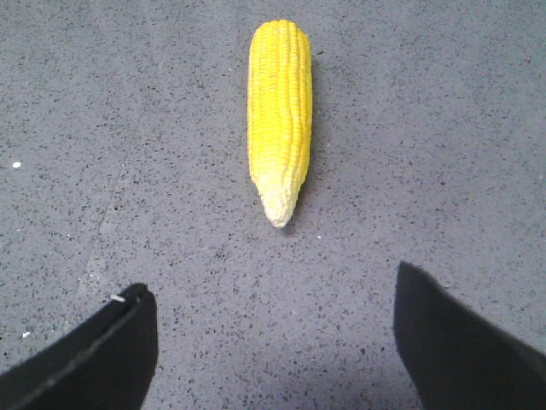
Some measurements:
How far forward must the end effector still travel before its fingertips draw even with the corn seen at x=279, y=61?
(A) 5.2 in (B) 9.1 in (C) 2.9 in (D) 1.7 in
(B) 9.1 in
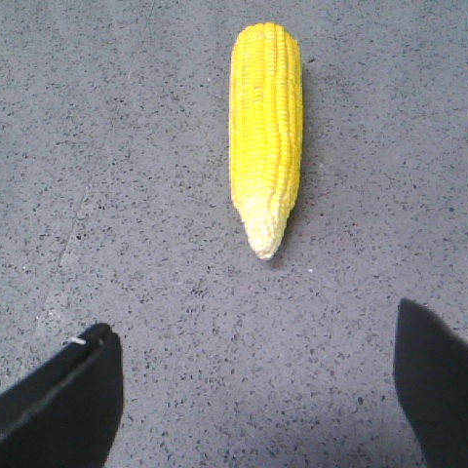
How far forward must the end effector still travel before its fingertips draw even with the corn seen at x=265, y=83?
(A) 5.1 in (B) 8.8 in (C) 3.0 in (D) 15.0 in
(B) 8.8 in
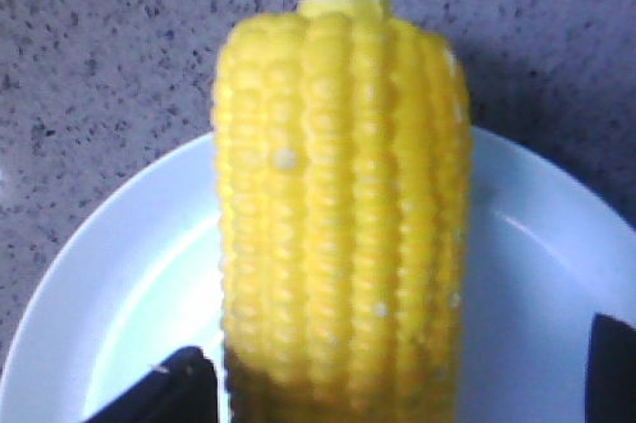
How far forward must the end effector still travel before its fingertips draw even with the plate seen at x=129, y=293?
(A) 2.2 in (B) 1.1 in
(A) 2.2 in
